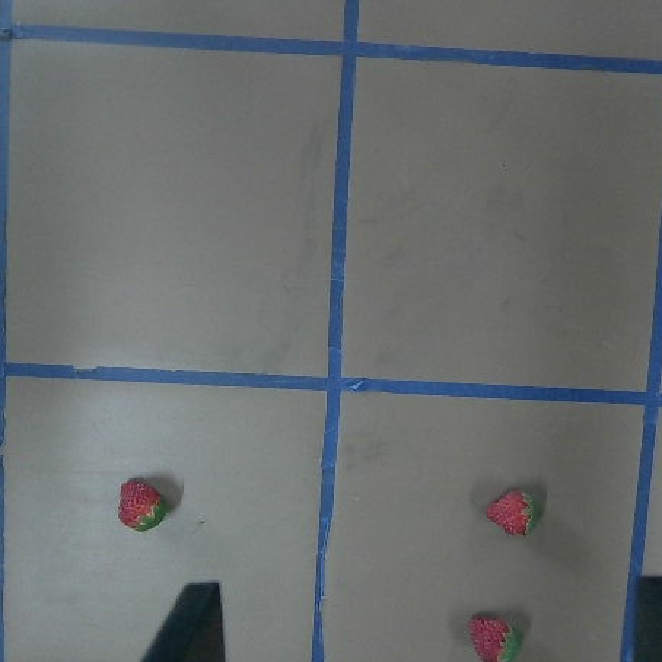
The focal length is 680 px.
If the gripper were to line up with the strawberry near 142,509, would it shift left or right? Answer: Left.
Looking down the gripper's axis, how far ahead of the tips is the strawberry near 142,509 (millimetres)? Answer: 306 millimetres.
